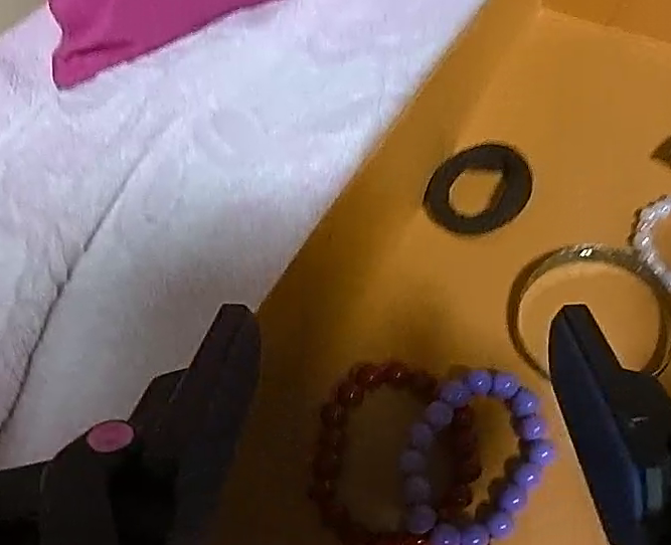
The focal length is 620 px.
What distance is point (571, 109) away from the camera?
0.275 meters

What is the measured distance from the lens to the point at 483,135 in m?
0.269

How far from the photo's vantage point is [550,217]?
0.782 ft

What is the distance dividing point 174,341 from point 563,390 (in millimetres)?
168

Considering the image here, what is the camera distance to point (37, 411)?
0.754 ft

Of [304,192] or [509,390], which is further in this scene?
[304,192]

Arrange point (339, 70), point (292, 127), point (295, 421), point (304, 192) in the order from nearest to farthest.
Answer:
point (295, 421)
point (304, 192)
point (292, 127)
point (339, 70)

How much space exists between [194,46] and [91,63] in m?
0.066

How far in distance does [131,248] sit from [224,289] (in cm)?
5.0

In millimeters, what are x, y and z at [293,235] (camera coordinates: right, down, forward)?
(-18, -15, 258)

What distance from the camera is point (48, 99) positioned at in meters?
0.332

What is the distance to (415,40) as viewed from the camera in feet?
1.099

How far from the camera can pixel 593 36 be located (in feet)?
1.016

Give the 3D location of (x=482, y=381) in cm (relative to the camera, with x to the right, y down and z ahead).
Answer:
(4.6, 3.5, 19.1)

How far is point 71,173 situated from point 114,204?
0.038 meters

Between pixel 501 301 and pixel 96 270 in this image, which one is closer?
pixel 501 301

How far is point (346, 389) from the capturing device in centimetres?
20.4

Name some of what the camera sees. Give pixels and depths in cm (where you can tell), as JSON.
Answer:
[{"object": "purple bead bracelet", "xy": [482, 464]}, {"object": "orange box", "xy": [370, 173], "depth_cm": 19.8}, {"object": "gold bangle", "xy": [591, 314]}, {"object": "black ring", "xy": [479, 189]}]
